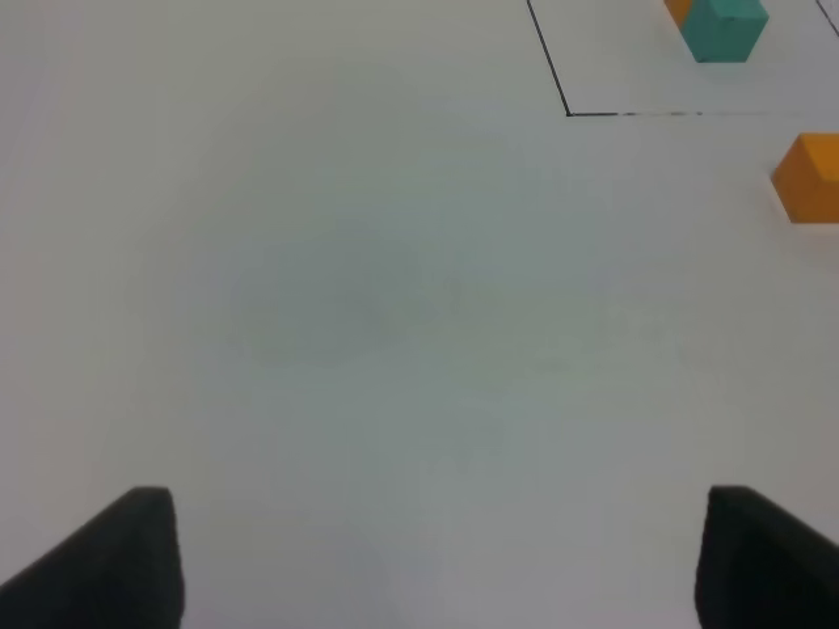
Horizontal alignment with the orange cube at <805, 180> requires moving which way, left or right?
right

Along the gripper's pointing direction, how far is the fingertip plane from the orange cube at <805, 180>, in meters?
0.372 m

